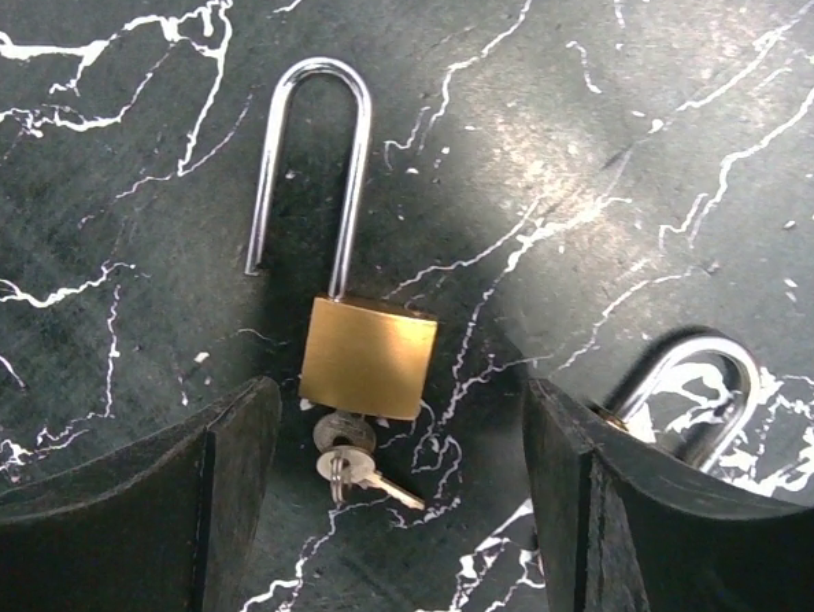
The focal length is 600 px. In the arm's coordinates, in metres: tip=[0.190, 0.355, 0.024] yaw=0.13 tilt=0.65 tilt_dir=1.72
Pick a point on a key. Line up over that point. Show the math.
Key: pixel (341, 437)
Where the gripper would land: (397, 390)
Gap right in the image ≈ -0.014 m
Gap up in the image ≈ -0.012 m
Image right, in the arm's axes = (cos(yaw), sin(yaw)) = (cos(0.13), sin(0.13)) = (0.992, 0.130)
Image up, in the arm's axes = (-sin(yaw), cos(yaw)) = (-0.130, 0.992)
Move = gap right · image right + gap up · image up = -0.014 · (0.992, 0.130) + (-0.012) · (-0.130, 0.992) = (-0.012, -0.014) m
New position = tip + move = (0.190, 0.355) + (-0.012, -0.014) = (0.178, 0.341) m
Distance to move = √((-0.012)² + (-0.014)²) = 0.018 m
Lined up before the move (within 0.02 m)? 0.018 < 0.02, so yes
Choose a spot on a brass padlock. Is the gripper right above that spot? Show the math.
Brass padlock: pixel (370, 357)
Where the gripper would land: (397, 390)
Gap right in the image ≈ -0.006 m
Gap up in the image ≈ 0.011 m
Image right, in the arm's axes = (cos(yaw), sin(yaw)) = (cos(0.13), sin(0.13)) = (0.992, 0.130)
Image up, in the arm's axes = (-sin(yaw), cos(yaw)) = (-0.130, 0.992)
Move = gap right · image right + gap up · image up = -0.006 · (0.992, 0.130) + 0.011 · (-0.130, 0.992) = (-0.007, 0.010) m
New position = tip + move = (0.190, 0.355) + (-0.007, 0.010) = (0.183, 0.365) m
Distance to move = √((-0.007)² + 0.010²) = 0.012 m
Lined up (within 0.02 m)? 0.012 < 0.02, so yes
